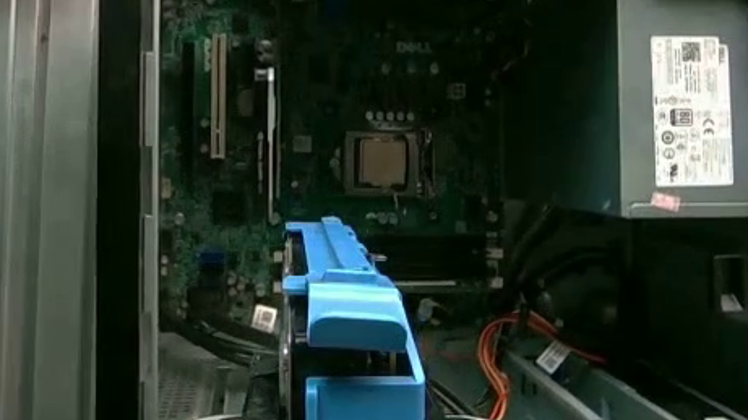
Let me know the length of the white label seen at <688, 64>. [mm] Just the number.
76

